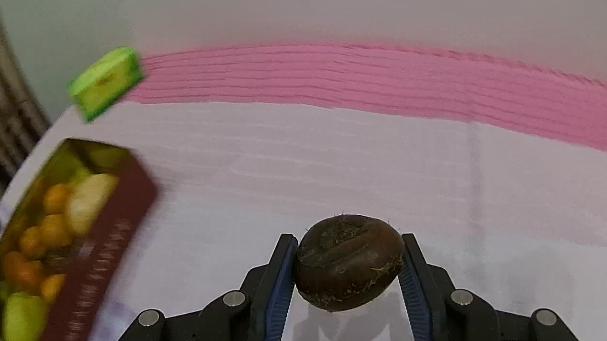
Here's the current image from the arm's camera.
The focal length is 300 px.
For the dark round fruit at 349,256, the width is 36mm.
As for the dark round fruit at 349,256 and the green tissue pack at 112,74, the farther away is the green tissue pack.
